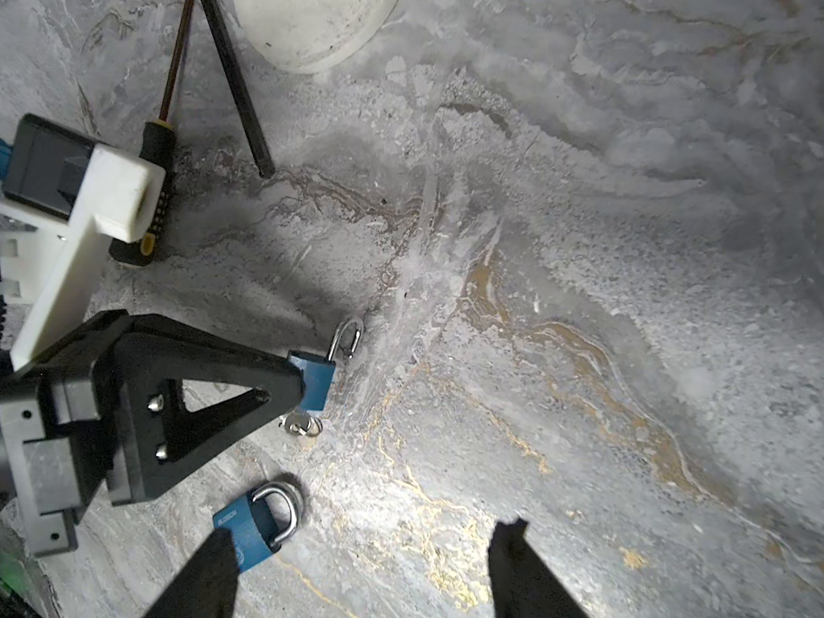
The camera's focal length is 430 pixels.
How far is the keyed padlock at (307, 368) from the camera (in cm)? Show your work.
Physical size ≈ 2.4 cm
Edges: (288, 360), (333, 379)
Size in pixels = √((333 − 288)² + (379 − 360)²) = 49 px
Depth = focal length × physical size / size in pixels = 430 × 2.4 / 49 = 21.1 cm
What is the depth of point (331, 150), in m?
0.248
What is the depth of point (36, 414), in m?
0.145
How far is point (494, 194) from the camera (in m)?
0.207
